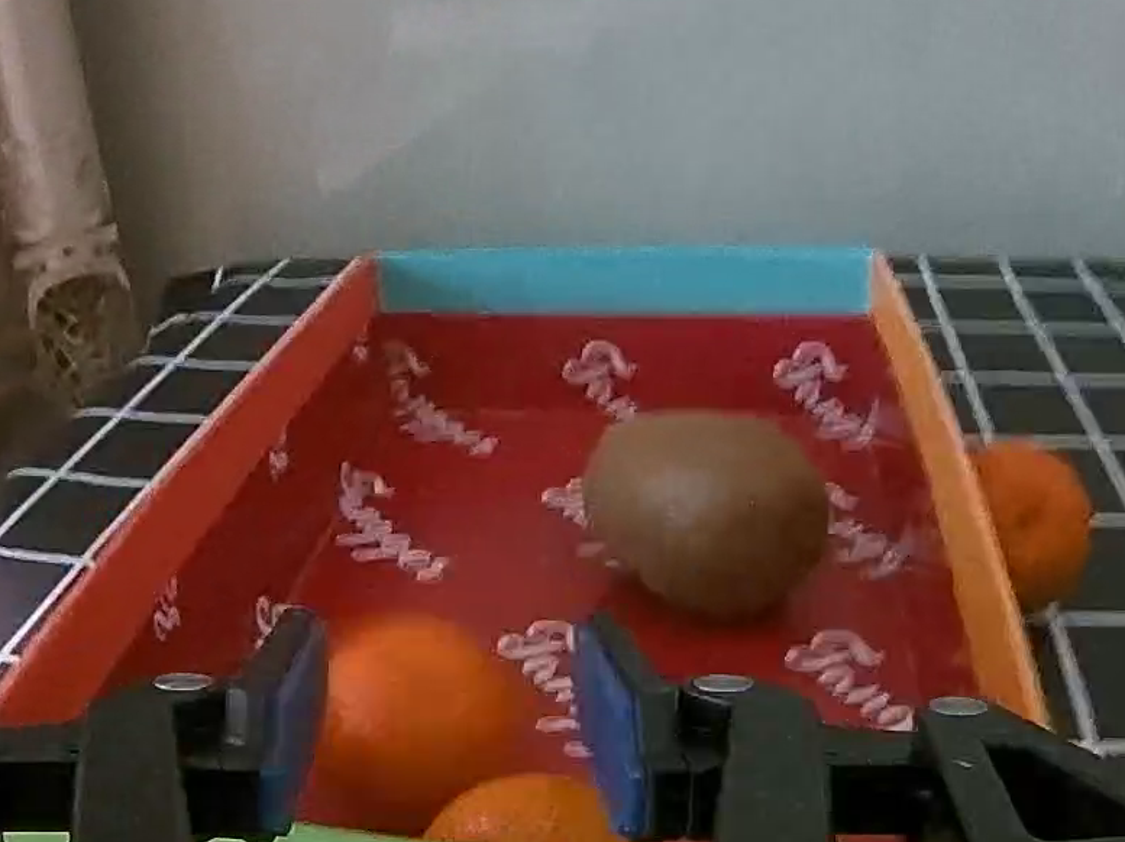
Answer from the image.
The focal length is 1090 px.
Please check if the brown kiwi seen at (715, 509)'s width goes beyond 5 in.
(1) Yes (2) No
2
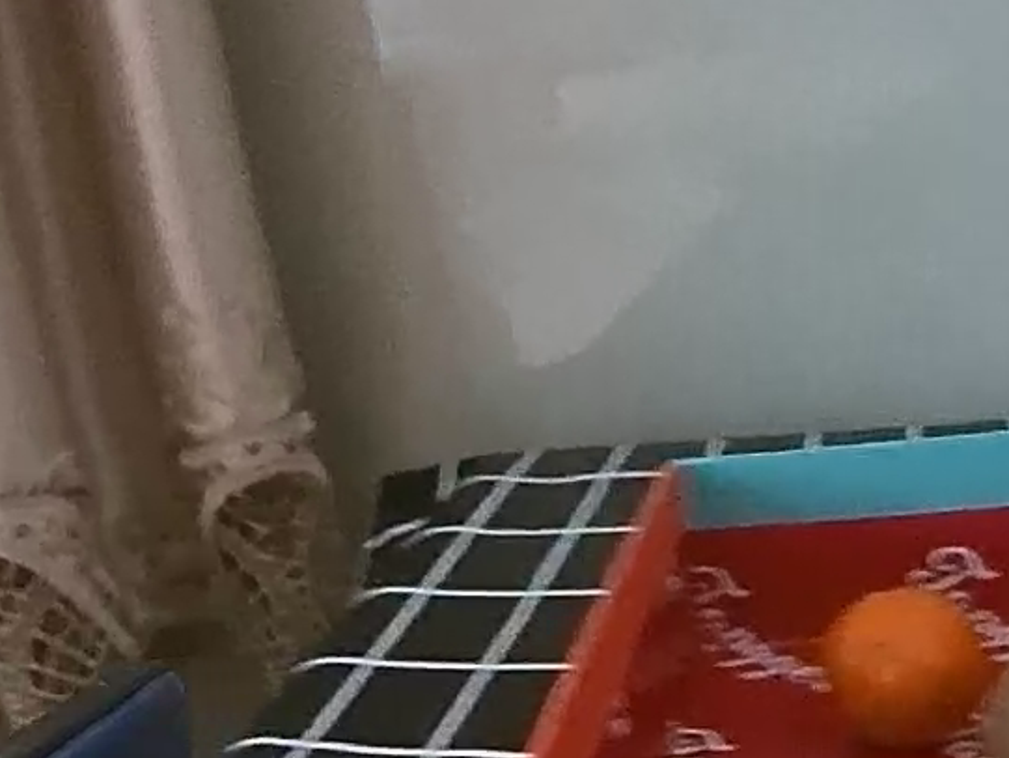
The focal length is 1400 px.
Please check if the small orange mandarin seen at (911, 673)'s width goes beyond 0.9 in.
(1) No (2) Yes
2
